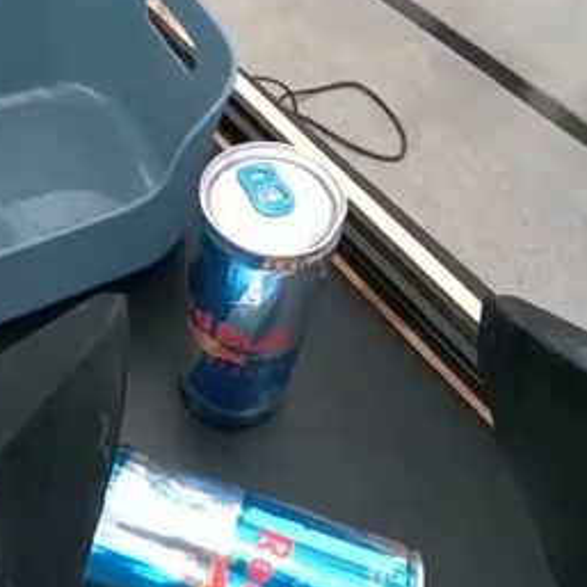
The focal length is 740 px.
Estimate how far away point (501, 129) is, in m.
1.762
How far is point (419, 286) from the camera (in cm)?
39.1
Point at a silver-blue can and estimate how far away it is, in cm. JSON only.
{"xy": [256, 553], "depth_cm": 26.2}
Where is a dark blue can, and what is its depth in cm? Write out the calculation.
Pixel: (256, 279)
Edge pixels: (191, 278), (313, 292)
Apparent size = sqrt((313 - 191)^2 + (292 - 278)^2) = 123 px
True size ≈ 4.6 cm
Depth = focal length * true size / apparent size = 740 * 4.6 / 123 = 27.7 cm
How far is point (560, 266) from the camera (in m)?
1.505
